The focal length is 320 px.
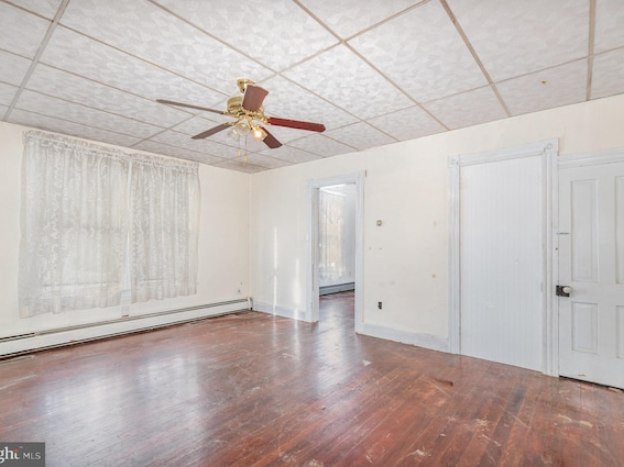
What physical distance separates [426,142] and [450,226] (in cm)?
115

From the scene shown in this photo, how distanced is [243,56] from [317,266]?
369 cm

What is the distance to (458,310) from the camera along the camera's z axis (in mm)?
3729

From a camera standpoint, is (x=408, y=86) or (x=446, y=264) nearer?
(x=408, y=86)

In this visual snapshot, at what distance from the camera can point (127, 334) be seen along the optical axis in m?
4.66

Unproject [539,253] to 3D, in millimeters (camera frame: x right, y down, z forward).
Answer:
(2388, 207, 3227)

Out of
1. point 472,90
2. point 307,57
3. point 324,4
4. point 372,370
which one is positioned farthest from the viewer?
point 372,370

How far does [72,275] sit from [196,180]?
2234 millimetres

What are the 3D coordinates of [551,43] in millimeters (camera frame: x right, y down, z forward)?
(1644, -1304, 2106)

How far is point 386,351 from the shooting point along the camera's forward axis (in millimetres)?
3893

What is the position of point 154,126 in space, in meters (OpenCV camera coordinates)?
(-1.85, -1.26, 3.78)

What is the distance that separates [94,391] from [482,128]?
15.7ft

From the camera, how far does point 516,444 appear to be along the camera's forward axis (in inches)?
82.0

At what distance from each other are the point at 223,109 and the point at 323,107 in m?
1.01

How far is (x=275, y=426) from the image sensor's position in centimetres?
233

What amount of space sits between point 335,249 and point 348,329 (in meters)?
3.75

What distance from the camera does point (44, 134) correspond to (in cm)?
398

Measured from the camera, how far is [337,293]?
8374mm

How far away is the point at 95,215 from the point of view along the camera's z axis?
438 centimetres

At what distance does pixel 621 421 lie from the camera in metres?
2.32

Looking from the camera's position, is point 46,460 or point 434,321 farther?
point 434,321

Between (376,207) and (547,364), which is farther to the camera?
(376,207)

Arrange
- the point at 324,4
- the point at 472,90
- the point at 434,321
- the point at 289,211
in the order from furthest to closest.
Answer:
the point at 289,211 → the point at 434,321 → the point at 472,90 → the point at 324,4
